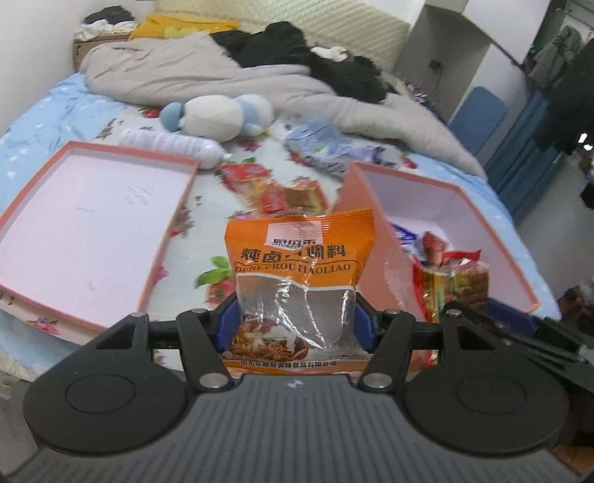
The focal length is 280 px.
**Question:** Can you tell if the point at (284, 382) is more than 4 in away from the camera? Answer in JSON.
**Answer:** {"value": false}

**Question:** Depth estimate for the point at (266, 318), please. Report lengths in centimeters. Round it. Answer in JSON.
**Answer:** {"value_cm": 13}

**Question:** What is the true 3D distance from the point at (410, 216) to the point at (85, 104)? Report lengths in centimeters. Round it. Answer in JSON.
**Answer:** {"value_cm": 95}

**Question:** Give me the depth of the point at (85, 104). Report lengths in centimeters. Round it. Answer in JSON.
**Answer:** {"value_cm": 57}

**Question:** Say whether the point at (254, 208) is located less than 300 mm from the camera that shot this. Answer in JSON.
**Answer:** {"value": false}

